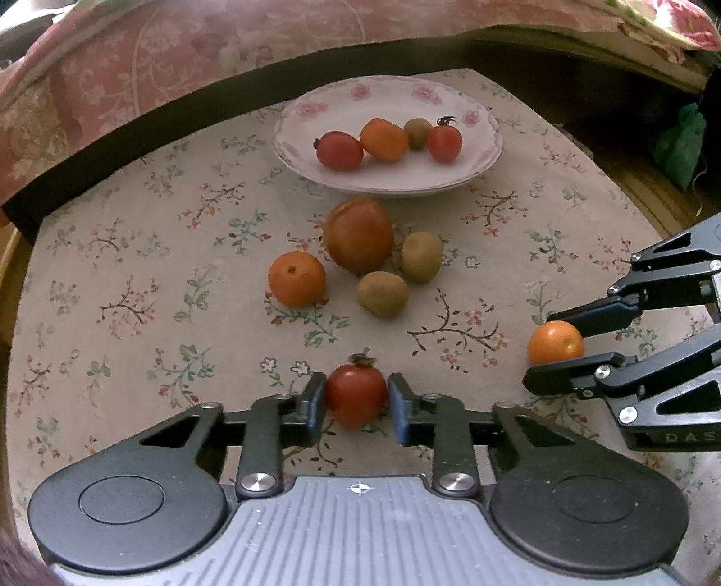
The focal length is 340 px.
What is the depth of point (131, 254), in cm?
22.3
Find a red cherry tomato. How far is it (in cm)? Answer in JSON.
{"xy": [444, 143], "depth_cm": 23.0}
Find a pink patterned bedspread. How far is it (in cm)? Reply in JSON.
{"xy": [141, 53], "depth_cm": 21.0}
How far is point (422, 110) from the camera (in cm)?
28.1
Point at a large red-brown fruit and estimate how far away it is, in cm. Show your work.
Pixel: (356, 228)
Edge pixels: (325, 248), (391, 225)
Size in pixels = √((391 - 325)² + (248 - 225)²) = 70 px
Real size ≈ 4.0 cm
Distance = focal length · real size / size in pixels = 340 · 4.0 / 70 = 19.4 cm
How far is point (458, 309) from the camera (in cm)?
19.3
